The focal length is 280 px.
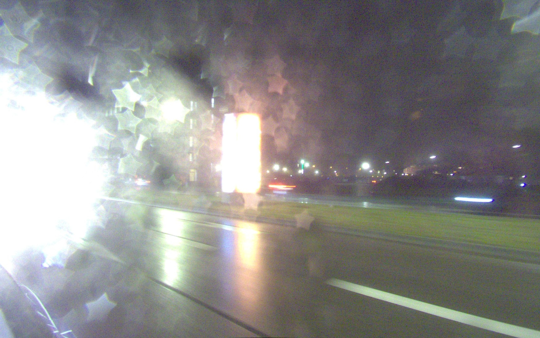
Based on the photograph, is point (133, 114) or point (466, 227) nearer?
point (466, 227)

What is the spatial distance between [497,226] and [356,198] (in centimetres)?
1455

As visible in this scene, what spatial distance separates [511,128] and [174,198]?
20359mm

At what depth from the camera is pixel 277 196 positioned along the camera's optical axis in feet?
62.8

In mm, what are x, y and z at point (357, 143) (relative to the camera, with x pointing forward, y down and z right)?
(22547, -1905, 7351)

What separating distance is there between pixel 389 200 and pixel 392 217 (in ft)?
41.9

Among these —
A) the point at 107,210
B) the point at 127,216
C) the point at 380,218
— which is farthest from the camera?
the point at 107,210

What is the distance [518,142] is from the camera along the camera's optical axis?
16.7 m

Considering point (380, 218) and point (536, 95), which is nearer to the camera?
point (380, 218)

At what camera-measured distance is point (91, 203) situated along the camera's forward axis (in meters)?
15.2

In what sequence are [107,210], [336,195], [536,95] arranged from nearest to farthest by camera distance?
[107,210] → [536,95] → [336,195]

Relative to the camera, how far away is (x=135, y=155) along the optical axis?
65.1m

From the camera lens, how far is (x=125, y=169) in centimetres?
6859

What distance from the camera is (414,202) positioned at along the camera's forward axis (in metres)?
18.6

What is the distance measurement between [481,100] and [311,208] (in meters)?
16.4

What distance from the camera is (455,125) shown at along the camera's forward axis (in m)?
19.8

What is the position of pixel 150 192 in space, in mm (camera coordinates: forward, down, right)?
(21256, 1827, -8719)

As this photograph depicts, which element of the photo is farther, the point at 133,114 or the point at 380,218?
the point at 133,114

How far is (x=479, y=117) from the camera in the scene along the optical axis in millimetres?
17864

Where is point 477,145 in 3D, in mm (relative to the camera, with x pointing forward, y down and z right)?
(18327, -1424, 13857)

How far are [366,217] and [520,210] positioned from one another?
24.7 ft

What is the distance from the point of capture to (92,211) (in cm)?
1171

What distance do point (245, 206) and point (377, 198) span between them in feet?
46.6
